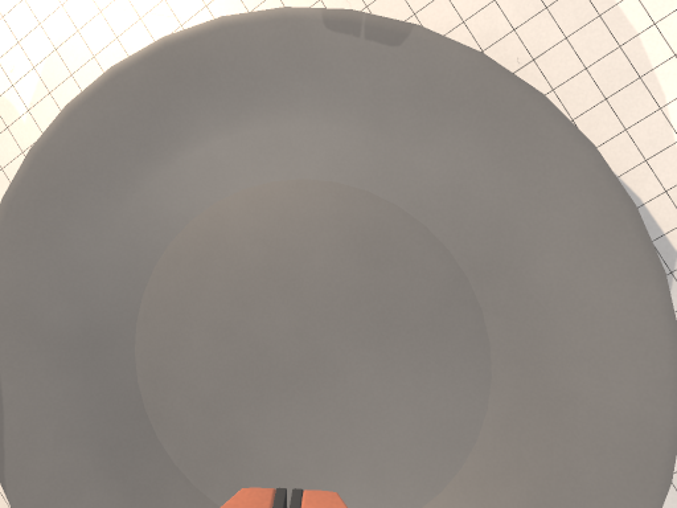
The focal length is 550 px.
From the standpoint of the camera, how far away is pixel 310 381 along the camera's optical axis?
162mm

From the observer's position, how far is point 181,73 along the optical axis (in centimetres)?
14.5

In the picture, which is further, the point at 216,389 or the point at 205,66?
the point at 216,389

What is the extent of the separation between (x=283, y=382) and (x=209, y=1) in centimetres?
11.4

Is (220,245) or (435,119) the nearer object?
(435,119)

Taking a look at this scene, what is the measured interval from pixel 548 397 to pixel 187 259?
10.8 cm

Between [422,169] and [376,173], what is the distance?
0.01m

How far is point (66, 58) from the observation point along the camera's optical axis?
172 millimetres

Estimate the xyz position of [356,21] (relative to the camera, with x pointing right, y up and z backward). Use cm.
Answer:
(0.4, 5.5, -13.2)

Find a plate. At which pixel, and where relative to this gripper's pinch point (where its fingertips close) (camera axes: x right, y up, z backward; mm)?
[328, 283], offset (6, 34, -62)

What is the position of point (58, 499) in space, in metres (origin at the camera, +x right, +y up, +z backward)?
(-0.084, -0.073, -0.165)

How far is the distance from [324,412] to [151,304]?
62mm

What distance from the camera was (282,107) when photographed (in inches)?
5.81

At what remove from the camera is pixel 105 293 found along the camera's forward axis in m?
0.17

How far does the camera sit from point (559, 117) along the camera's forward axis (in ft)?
0.41

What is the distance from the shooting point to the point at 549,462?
14.3 centimetres

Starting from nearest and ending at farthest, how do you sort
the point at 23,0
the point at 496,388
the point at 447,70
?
1. the point at 447,70
2. the point at 496,388
3. the point at 23,0

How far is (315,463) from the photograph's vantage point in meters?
0.16
